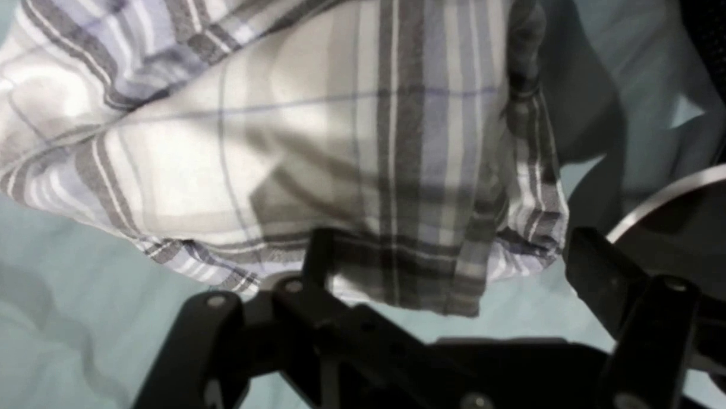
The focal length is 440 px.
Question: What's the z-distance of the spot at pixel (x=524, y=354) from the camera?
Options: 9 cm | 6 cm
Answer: 9 cm

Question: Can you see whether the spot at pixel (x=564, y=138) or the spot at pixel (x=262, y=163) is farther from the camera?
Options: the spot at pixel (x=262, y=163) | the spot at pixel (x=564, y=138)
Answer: the spot at pixel (x=564, y=138)

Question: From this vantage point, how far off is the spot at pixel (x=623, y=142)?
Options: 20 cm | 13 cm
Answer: 20 cm

